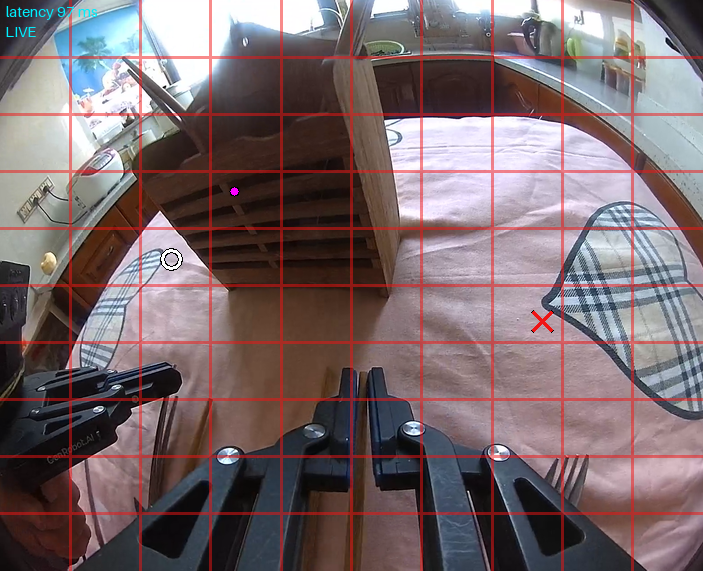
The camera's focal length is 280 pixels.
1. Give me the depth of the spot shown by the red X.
13.4 cm.
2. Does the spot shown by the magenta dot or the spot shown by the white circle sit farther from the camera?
The spot shown by the white circle.
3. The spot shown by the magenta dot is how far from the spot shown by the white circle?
22.6 cm.
